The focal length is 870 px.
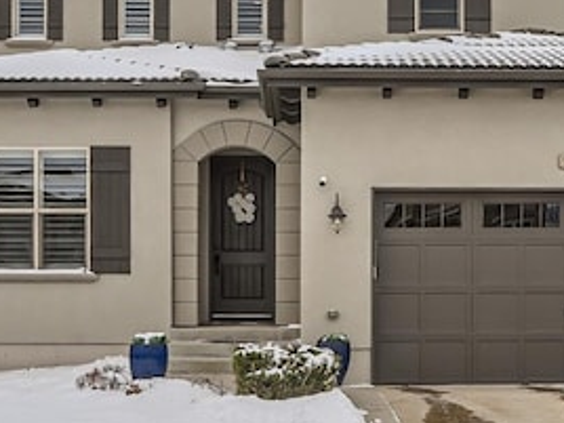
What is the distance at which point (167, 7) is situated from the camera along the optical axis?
55.5 feet

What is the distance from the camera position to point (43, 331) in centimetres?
1337

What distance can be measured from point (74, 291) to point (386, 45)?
5.83 metres

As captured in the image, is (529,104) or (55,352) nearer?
(529,104)

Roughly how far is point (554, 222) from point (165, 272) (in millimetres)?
5739

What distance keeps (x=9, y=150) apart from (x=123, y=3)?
194 inches

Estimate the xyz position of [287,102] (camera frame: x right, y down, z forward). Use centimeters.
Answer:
(8, -151, 1193)

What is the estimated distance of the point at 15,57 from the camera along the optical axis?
14786 millimetres

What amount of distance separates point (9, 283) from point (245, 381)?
15.6ft

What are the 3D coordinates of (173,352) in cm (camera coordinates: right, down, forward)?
(-148, 195, 1270)

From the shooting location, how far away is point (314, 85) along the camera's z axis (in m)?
11.0

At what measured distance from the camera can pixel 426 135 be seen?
1105 cm

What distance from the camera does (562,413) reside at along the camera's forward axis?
9513 mm

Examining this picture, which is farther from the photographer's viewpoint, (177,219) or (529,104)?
(177,219)

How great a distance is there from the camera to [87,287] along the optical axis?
43.7 feet

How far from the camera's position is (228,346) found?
12.7 m

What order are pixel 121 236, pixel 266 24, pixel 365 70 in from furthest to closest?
pixel 266 24, pixel 121 236, pixel 365 70

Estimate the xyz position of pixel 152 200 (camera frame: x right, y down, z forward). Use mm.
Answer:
(-1900, -177, 13303)

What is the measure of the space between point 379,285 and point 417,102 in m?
2.41

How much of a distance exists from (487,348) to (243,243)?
4901 mm

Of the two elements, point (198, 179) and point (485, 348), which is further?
point (198, 179)

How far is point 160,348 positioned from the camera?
1191 cm

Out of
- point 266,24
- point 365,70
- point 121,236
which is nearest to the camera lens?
point 365,70
